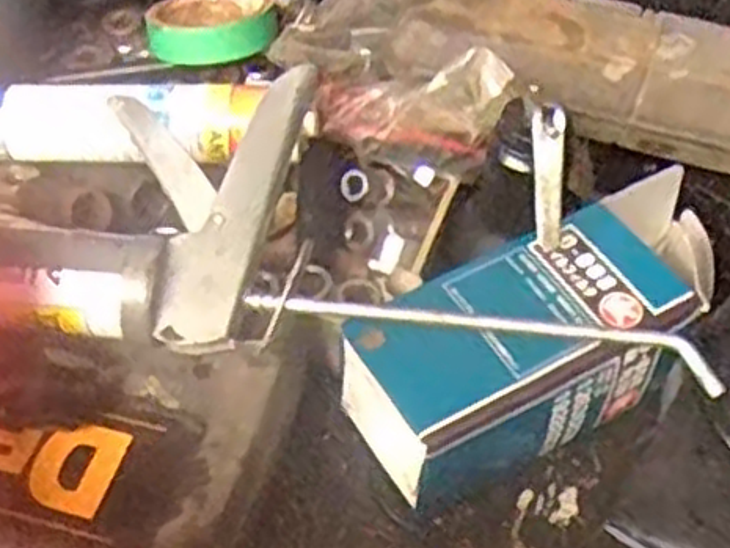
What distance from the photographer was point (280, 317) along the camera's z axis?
1.558 ft

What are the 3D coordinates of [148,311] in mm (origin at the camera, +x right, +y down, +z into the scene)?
(-101, 18, 464)

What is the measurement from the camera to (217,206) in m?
0.49

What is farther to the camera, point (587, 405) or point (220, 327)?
point (587, 405)

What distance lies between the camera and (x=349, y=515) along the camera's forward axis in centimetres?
53.6

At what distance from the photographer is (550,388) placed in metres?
0.49

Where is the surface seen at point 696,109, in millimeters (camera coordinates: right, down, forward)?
(192, -96, 601)

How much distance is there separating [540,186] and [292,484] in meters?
0.20

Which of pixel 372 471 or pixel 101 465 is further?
pixel 372 471

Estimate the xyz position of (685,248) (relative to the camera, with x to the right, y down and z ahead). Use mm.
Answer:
(181, -14, 583)

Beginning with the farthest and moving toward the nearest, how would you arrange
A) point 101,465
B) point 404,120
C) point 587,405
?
point 404,120 → point 587,405 → point 101,465

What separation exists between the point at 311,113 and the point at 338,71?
0.116 ft

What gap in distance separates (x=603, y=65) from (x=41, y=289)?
34.4cm

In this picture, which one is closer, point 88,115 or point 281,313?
point 281,313

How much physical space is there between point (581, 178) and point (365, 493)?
0.26m

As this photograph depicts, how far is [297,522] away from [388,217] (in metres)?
0.20

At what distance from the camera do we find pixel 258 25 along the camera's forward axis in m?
0.70

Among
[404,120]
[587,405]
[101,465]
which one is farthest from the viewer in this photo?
[404,120]

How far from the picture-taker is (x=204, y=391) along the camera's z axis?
478 millimetres

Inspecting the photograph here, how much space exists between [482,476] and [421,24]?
0.27m

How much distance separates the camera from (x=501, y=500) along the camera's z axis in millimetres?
542

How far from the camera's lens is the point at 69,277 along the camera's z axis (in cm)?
46.1

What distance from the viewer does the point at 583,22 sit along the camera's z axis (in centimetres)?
60.4
